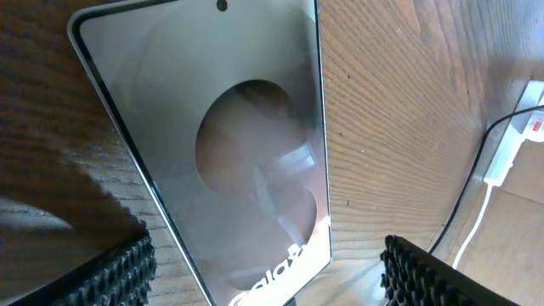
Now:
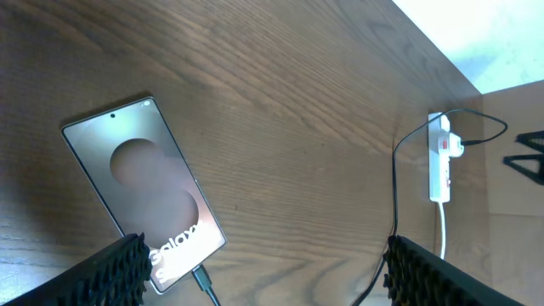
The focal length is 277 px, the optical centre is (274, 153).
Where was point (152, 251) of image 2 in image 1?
[239, 294]
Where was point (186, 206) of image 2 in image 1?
[302, 218]
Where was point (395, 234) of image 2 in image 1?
[449, 217]
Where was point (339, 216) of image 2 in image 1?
[424, 203]
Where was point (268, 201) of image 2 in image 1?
[380, 190]
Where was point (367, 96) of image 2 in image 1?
[508, 44]
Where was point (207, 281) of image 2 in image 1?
out of view
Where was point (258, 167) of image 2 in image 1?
[388, 142]
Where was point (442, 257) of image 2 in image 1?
[462, 234]
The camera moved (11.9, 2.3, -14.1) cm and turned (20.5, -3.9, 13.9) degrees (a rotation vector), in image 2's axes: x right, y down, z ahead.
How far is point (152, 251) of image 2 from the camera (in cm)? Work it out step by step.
Same point in image 1: (239, 294)
Lens distortion: small
Without the rotation = (239, 294) rotated by (-20.5, 3.9, -13.9) degrees = (310, 457)
Shift in y = 457 - 251 = 206 px
Pixels from centre = 457 - 153 = 304 px
Depth = (focal length · move down - pixels from centre · move ahead) / shift = (277 · 2.3 - 304 · (-14.1)) / 206 = (637.1 - (-4286.4)) / 206 = 4923.5 / 206 = 23.9 cm
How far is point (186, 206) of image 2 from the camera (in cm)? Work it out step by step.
Same point in image 1: (302, 218)
Lens distortion: small
Without the rotation = (302, 218) rotated by (-20.5, 3.9, -13.9) degrees = (358, 325)
Shift in x = 358 - 186 = 172 px
Pixels from centre = 358 - 274 = 84 px
Depth = (focal length · move right - pixels from centre · move ahead) / shift = (277 · 11.9 - 84 · (-14.1)) / 172 = (3296.3 - (-1184.4)) / 172 = 4480.7 / 172 = 26.1 cm
